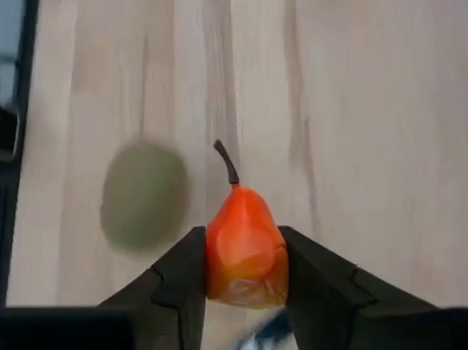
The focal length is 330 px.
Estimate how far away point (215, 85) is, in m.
0.24
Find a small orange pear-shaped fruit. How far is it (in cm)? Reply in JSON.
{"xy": [245, 253], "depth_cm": 8.5}
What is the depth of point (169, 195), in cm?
19.7
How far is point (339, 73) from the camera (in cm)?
21.7
